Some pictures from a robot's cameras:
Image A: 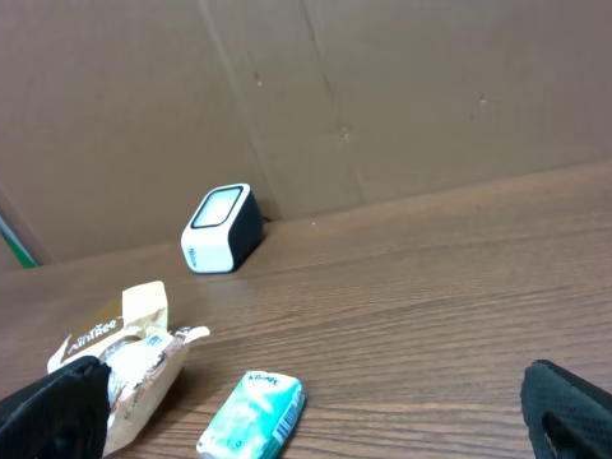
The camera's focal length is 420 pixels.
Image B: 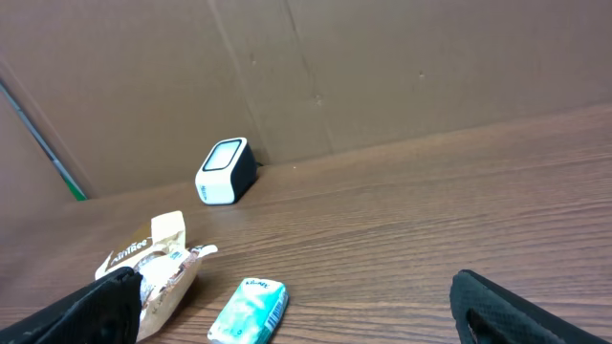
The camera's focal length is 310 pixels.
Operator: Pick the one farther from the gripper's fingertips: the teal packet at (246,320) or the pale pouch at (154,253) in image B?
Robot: The pale pouch
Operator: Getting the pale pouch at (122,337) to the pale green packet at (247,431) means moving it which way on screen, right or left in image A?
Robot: Right
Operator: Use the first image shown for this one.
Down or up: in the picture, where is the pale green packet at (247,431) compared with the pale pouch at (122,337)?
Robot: Down
